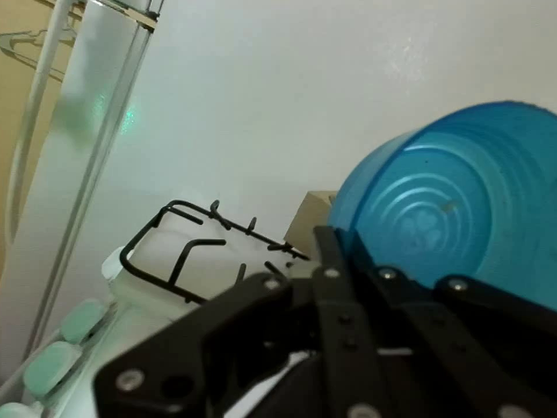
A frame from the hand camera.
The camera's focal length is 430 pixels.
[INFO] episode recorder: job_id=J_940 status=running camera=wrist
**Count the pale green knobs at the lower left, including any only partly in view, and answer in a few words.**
Three knobs

**Which one is closer to the lens, the surface at (84, 330) or the surface at (343, 34), in this image?**
The surface at (84, 330), it seems.

**Find the distance between the spot at (287, 87) and the camera. Round it.**
About 61 cm.

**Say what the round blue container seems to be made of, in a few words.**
Translucent plastic

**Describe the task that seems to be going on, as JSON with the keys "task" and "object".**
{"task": "holding or moving a container near a stove", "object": "blue container"}

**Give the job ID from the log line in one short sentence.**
The job ID is J_940.

**is the surface at (323, 92) further away than 50 cm from cam**
yep

